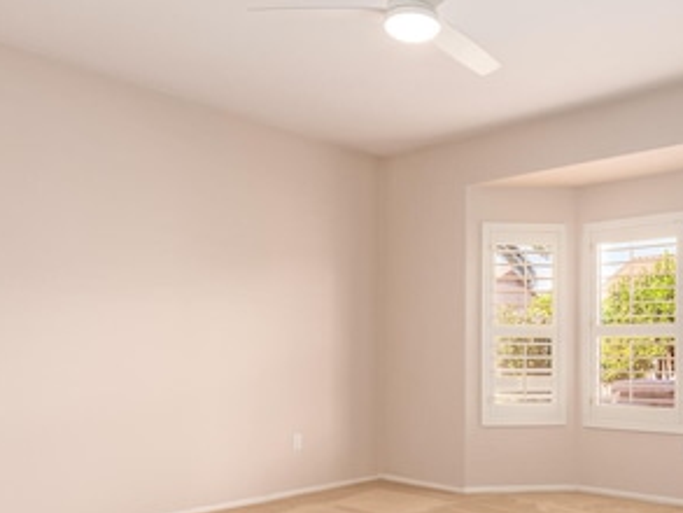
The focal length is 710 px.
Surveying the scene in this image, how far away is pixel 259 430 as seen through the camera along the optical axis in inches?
214

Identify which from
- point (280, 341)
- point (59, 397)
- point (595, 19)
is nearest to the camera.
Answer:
point (595, 19)

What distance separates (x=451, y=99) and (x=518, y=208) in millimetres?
1215

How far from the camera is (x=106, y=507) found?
15.2ft

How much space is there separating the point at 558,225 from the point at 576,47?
1.89 meters

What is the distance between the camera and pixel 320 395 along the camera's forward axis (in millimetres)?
5847

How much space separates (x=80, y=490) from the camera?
456 centimetres

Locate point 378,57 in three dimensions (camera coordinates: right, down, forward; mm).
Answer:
(246, -1135, 4312)

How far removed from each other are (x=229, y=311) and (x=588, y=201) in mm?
2894

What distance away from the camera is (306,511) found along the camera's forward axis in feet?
16.2

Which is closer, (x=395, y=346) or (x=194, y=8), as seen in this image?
(x=194, y=8)

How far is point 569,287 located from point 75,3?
3.75 m

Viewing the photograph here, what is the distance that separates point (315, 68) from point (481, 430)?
2.92 m

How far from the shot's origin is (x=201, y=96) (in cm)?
522

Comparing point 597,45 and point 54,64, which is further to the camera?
point 54,64

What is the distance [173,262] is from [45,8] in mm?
1688

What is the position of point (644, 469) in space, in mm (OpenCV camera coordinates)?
(2252, 1581, 4874)

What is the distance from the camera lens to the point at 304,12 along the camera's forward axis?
151 inches

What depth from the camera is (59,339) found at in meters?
4.60

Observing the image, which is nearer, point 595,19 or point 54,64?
point 595,19

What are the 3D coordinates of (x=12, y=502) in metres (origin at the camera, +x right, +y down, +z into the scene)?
(-1.83, 1.42, 4.30)

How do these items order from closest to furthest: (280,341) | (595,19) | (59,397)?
(595,19)
(59,397)
(280,341)

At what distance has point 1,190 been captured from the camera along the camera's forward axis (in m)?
4.49
